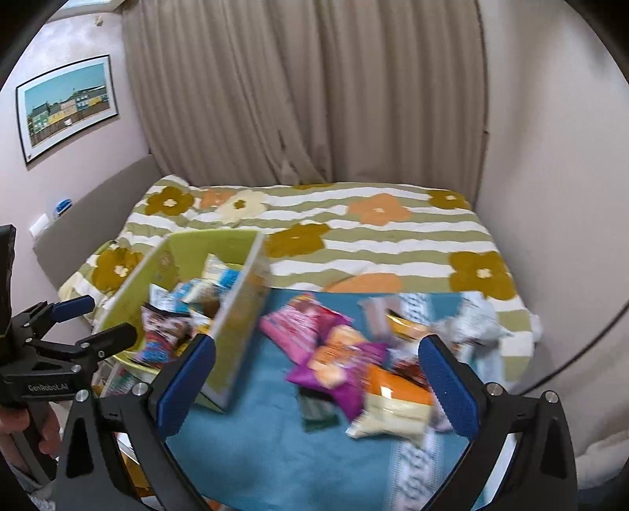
### Need depth of the surface at (481, 101) from the camera. In millimetres, please.
About 825 millimeters.

### How far are the surface at (477, 363) and the surface at (271, 153) from each other in millimetres?
About 1355 millimeters.

### What's the distance between the surface at (226, 160) and the surface at (224, 231) in millimetres?
About 1167 millimeters.

### Let me know the depth of the surface at (483, 358). In millimetres, please.
About 300 millimeters.

### From the surface at (481, 101), how far is the surface at (256, 257) in millimetres?
About 1409 millimeters.

### Estimate the distance from the camera to the surface at (477, 363). In millimetres, please.
About 305 millimeters.

### How far from the camera would you say the surface at (224, 231) is in millimetres?
About 449 millimeters.

### what depth is the surface at (256, 257) at
In millimetres, please.
About 386 millimeters.

